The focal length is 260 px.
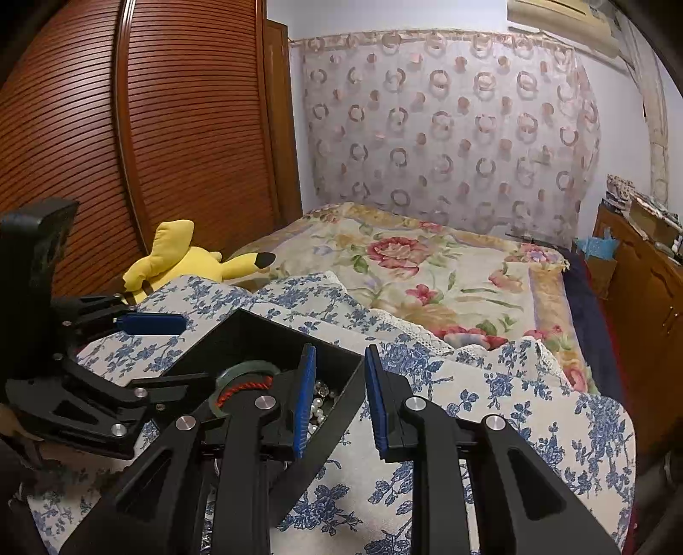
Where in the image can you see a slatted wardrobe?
[128, 150]

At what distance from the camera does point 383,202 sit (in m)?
2.013

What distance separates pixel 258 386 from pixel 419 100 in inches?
78.04

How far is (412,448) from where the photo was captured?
64 mm

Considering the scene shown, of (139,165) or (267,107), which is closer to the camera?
(139,165)

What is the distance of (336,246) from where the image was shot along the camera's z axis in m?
1.080

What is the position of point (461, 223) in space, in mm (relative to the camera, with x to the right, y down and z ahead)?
(920, -491, 1799)

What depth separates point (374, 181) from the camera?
195.4 cm

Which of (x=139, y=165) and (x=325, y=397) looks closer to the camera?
(x=325, y=397)

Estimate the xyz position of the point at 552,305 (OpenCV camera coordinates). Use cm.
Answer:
(71.9, 5.9, 67.3)

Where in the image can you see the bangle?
[239,372]

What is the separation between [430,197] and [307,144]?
1125 millimetres

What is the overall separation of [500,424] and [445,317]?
66.4cm

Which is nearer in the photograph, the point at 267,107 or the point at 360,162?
the point at 267,107

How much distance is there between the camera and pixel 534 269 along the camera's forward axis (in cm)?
85.3

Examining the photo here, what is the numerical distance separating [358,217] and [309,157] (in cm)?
117.1

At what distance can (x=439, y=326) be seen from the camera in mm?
645

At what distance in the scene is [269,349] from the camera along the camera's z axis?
0.745ft

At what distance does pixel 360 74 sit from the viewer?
59.05 inches
